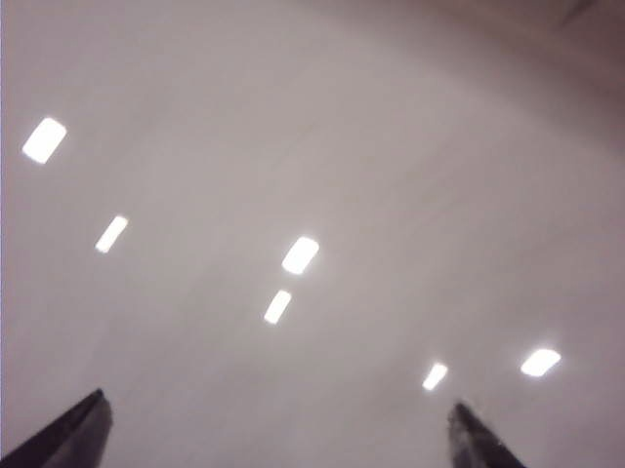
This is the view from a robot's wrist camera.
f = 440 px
The spot at pixel x=62, y=224 vs the spot at pixel x=477, y=206: is the first one nearer the camera?
A. Yes
B. No
A. Yes
I'd like to know the distance between the spot at pixel x=254, y=85 and the spot at pixel x=62, y=224.
A. 7 in
B. 14 in
A. 7 in
i need the depth for the spot at pixel x=254, y=85
A. 14 in
B. 28 in
C. 7 in
D. 57 in
A. 14 in
Given 8 in, is the spot at pixel x=229, y=157 nearer the camera than that?
A. Yes
B. No
B. No
What distance separates the spot at pixel x=241, y=183 from the camera?
A. 19 in
B. 13 in
B. 13 in
